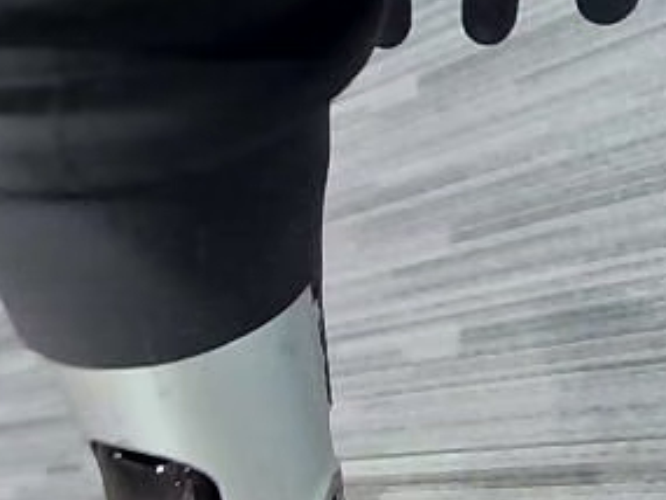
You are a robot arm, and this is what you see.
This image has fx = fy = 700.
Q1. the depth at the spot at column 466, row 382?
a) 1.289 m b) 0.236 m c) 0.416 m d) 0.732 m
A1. d

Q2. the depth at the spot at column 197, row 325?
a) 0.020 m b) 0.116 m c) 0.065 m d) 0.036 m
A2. c

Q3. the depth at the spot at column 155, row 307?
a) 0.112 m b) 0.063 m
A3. b

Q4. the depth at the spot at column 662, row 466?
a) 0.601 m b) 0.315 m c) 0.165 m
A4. a

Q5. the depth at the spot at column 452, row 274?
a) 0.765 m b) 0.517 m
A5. a

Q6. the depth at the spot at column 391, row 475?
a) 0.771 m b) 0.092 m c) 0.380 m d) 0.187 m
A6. a

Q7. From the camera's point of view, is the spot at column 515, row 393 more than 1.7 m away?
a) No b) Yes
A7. a

